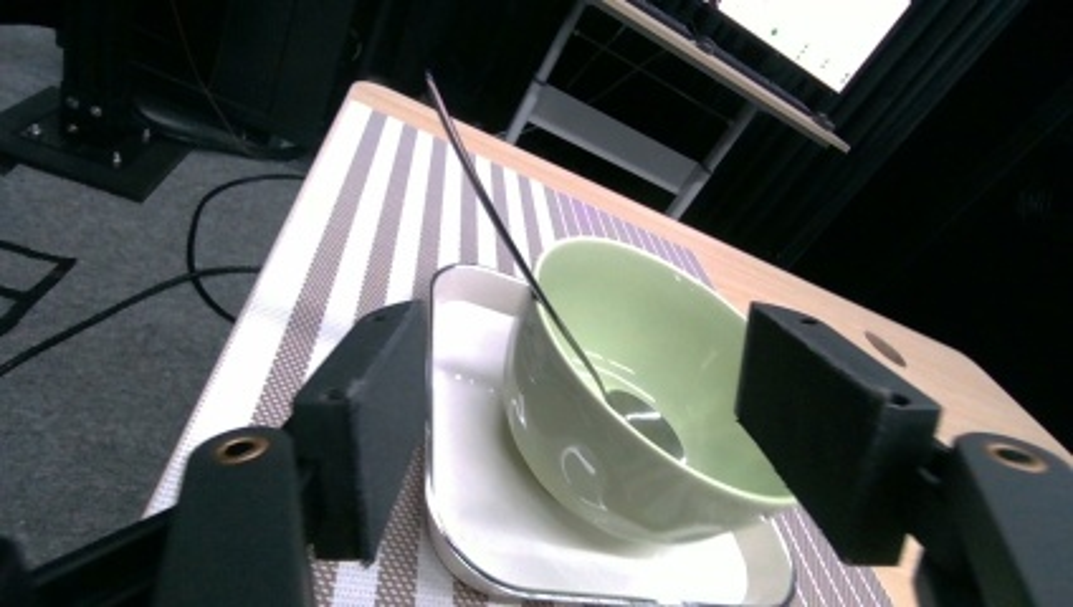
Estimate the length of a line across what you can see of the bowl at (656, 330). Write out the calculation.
True size ≈ 11.4 cm
Edge pixels: (589, 238), (673, 543)
Size in pixels = √((673 − 589)² + (543 − 238)²) = 316 px
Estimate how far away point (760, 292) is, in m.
0.50
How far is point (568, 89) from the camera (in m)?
2.16
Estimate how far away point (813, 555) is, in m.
0.25
